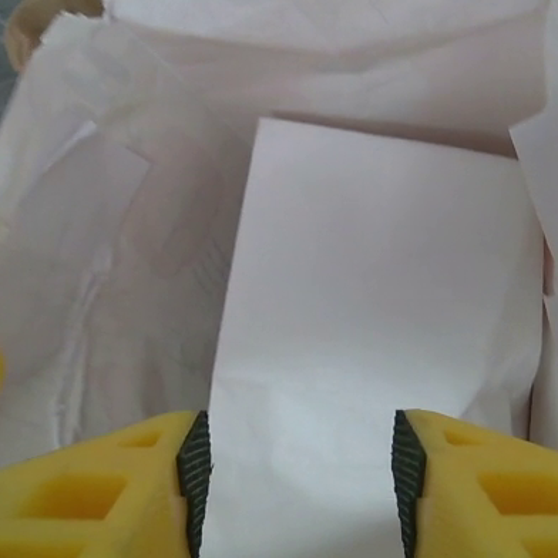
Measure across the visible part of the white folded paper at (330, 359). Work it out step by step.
True size ≈ 10.3 cm
Opposite edges: (219, 342), (530, 391)
Size in pixels = √((530 − 219)² + (391 − 342)²) = 315 px
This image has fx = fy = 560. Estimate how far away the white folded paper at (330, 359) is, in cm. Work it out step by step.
Depth = focal length × true size ÷ size in pixels = 560 × 10.3 ÷ 315 = 18.3 cm
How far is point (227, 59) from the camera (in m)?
0.16
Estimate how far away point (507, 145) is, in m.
0.19
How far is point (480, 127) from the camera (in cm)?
18.0
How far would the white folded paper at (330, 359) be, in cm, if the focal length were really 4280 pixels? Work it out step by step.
Depth = focal length × true size ÷ size in pixels = 4280 × 10.3 ÷ 315 = 139.9 cm
